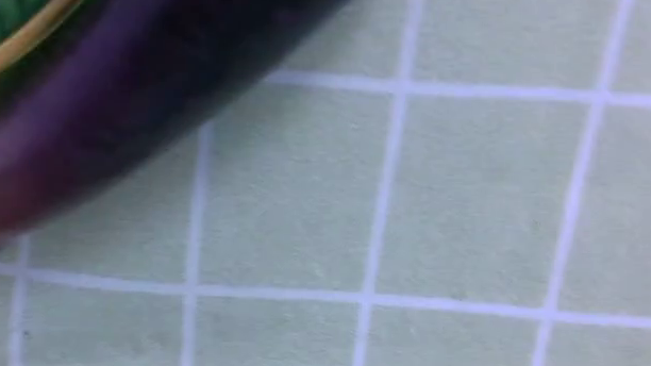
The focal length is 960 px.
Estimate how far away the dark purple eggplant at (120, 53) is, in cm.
17.7
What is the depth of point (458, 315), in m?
0.222
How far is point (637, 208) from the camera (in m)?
0.211
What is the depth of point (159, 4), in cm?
16.8
